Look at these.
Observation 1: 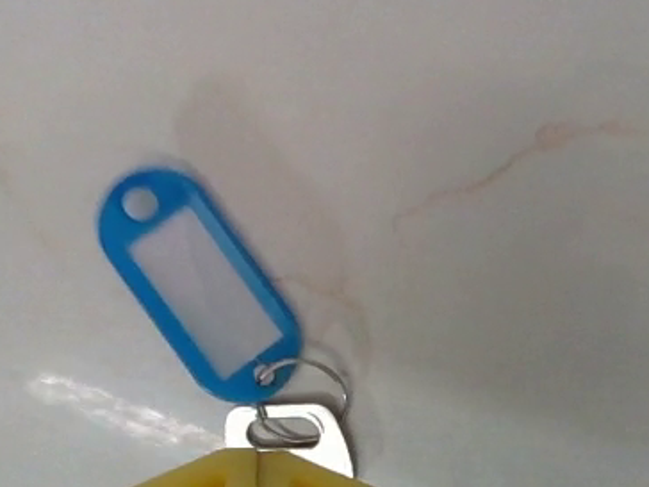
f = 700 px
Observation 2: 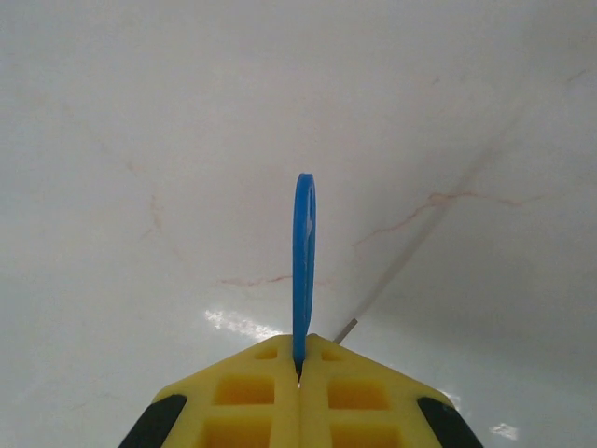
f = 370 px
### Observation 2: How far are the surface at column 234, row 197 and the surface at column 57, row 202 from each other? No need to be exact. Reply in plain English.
The vector from the surface at column 234, row 197 to the surface at column 57, row 202 has a length of 0.10 m.

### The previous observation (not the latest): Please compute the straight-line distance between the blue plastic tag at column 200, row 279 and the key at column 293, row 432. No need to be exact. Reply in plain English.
Measured point to point, the blue plastic tag at column 200, row 279 and the key at column 293, row 432 are 0.04 m apart.

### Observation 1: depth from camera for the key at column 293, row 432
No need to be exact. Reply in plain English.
The depth at the key at column 293, row 432 is 0.14 m.

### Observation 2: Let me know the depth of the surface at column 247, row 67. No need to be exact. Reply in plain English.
From where the picture was taken, the surface at column 247, row 67 is about 0.13 m away.

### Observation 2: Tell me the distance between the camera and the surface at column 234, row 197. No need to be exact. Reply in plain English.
The z-distance from the camera to the surface at column 234, row 197 is 0.14 m.

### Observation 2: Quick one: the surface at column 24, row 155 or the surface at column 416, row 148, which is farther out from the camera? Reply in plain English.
Depth comparison of the surface at column 416, row 148 and the surface at column 24, row 155: the farther is the surface at column 24, row 155.

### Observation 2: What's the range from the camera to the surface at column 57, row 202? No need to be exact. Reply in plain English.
The surface at column 57, row 202 lies at roughly 0.17 m from the camera.

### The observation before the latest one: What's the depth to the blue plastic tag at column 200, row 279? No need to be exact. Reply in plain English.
The camera sees the blue plastic tag at column 200, row 279 at a depth of 0.14 m.

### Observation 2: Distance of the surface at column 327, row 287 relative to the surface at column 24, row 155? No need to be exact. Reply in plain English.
The 3D distance between the surface at column 24, row 155 and the surface at column 327, row 287 comes to 0.16 m.

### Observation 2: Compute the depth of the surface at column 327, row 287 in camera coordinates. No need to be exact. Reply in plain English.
The camera is separated from the surface at column 327, row 287 by 0.13 m.

